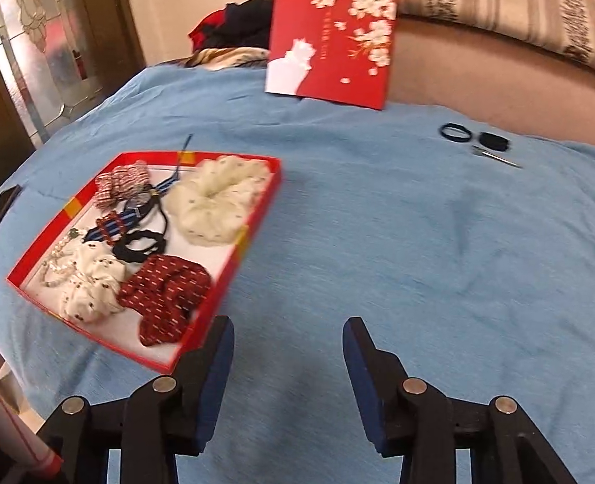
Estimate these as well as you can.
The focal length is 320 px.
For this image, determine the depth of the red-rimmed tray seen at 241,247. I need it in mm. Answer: About 293 millimetres.
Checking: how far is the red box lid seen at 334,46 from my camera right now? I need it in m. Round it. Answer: About 0.49 metres.
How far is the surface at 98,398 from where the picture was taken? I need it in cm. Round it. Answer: About 20 centimetres.
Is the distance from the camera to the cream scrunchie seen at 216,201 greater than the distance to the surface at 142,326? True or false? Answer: True.
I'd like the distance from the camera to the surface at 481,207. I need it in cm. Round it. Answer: About 32 centimetres.
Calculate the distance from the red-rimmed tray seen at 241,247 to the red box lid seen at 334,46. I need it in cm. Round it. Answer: About 42 centimetres.
